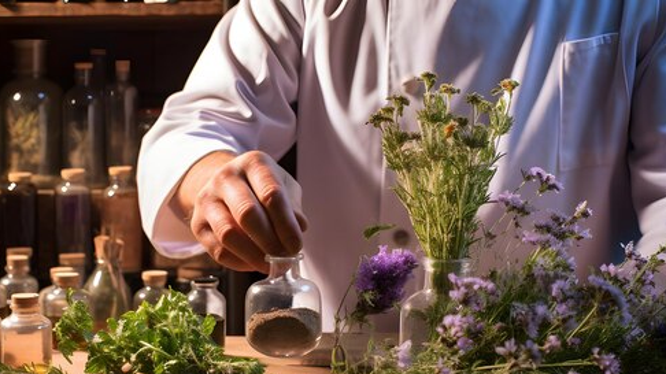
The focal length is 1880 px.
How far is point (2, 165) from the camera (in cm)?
269.3
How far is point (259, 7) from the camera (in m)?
2.049
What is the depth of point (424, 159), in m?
1.553
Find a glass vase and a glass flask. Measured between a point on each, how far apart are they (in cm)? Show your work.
Glass vase: at (429, 299), depth ≈ 153.9 cm
Glass flask: at (32, 115), depth ≈ 267.8 cm
Gap across the image ≈ 51.0 cm
Depth gap = 267.8 - 153.9 = 113.9 cm
Total distance = √(gap across the image² + depth gap²) = √(51.0² + 113.9²) = 124.8 cm
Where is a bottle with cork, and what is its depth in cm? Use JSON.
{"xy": [124, 215], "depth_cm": 264.3}
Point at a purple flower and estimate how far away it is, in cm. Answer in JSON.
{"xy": [384, 277], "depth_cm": 157.3}
